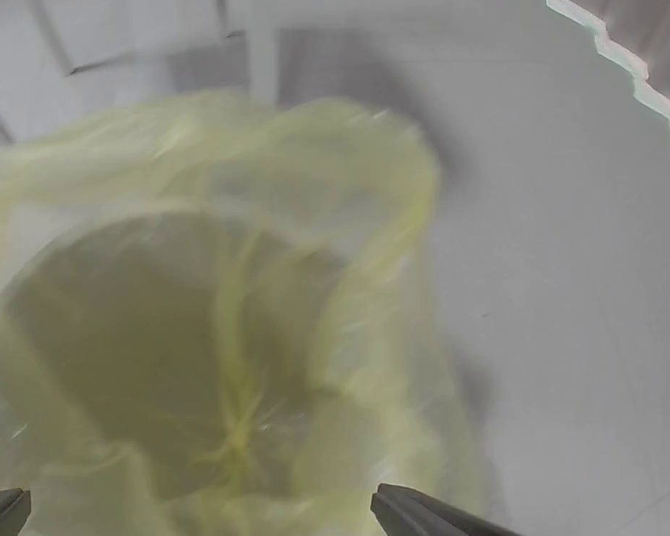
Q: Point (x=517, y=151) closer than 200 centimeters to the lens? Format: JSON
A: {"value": true}
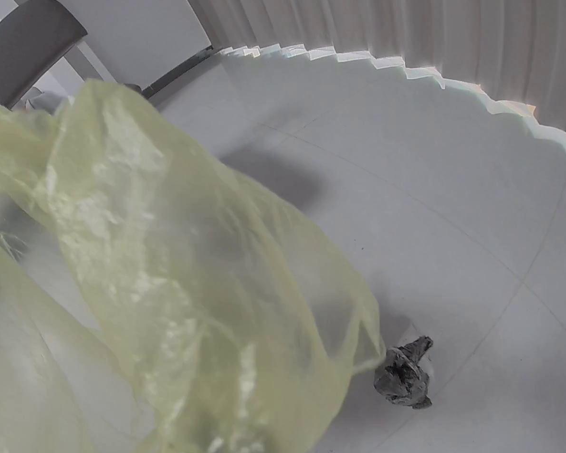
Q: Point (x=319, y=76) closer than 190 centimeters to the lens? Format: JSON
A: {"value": true}
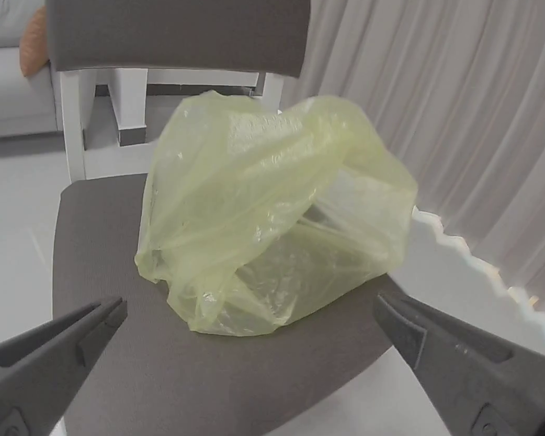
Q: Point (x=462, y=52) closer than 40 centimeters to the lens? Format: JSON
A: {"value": false}
